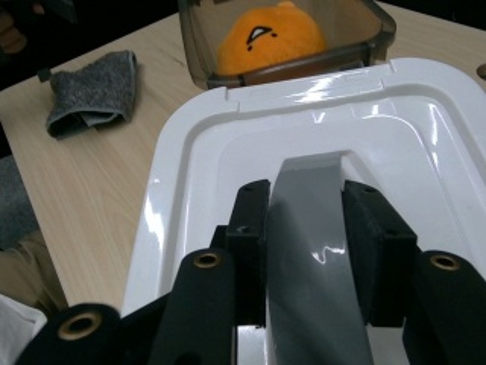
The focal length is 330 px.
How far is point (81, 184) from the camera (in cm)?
37.3
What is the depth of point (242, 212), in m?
0.08
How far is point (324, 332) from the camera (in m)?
0.07
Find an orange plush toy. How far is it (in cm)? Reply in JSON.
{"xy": [274, 35], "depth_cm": 31.4}
